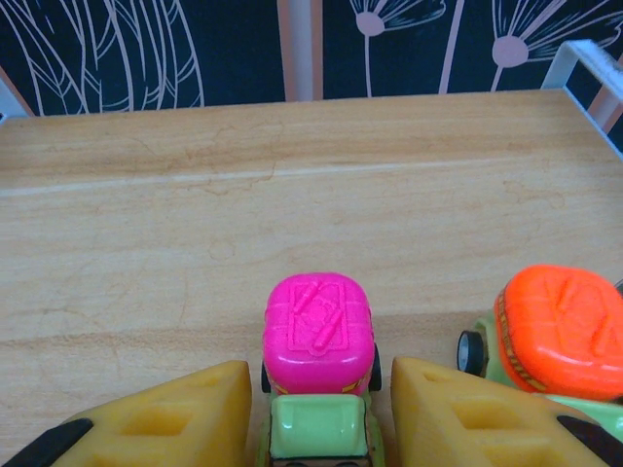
Q1. Which way does the orange-topped car at pixel <559, 331> slide in the picture if it's pulled toward the magenta-topped toy car at pixel <317, 331>, left or right?
A1. Left.

Q2. Should the camera swing right or left to bring the orange-topped car at pixel <559, 331> toward the centre of the view?
A2. Right.

